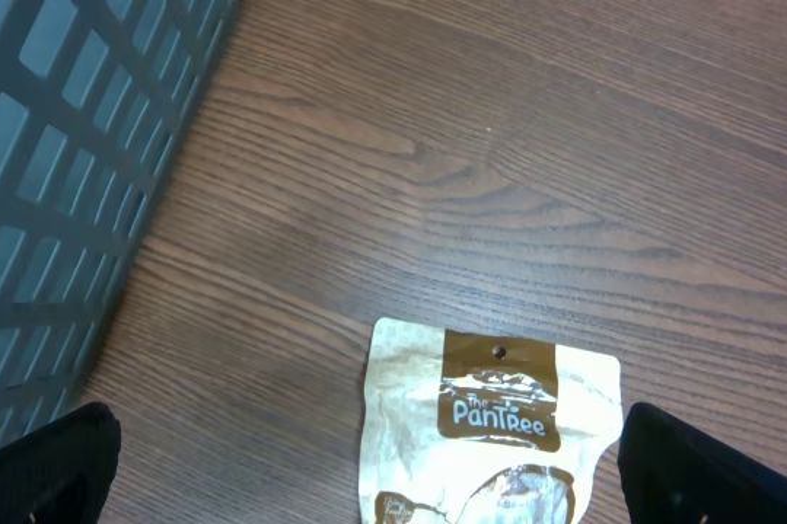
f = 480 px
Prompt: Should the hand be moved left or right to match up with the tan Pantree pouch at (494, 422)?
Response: right

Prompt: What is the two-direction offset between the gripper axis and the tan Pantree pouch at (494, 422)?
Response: right by 7.9 centimeters / down by 13.4 centimeters

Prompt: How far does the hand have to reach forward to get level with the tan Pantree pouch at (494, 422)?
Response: 13.7 centimeters

